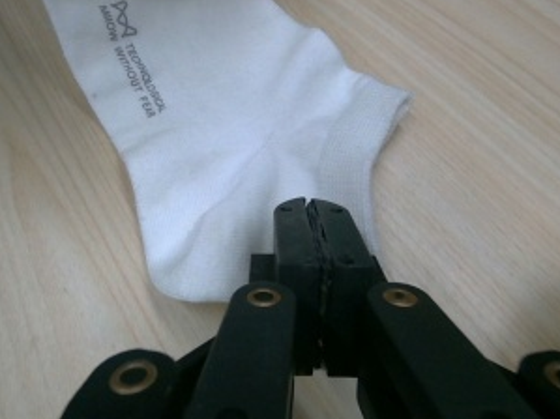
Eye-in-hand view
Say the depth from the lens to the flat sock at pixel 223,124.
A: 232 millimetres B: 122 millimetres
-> B
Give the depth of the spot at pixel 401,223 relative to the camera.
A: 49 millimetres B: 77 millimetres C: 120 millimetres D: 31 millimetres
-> C
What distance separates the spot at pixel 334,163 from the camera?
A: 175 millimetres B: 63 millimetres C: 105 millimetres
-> C
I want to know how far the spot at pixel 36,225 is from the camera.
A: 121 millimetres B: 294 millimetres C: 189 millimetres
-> A
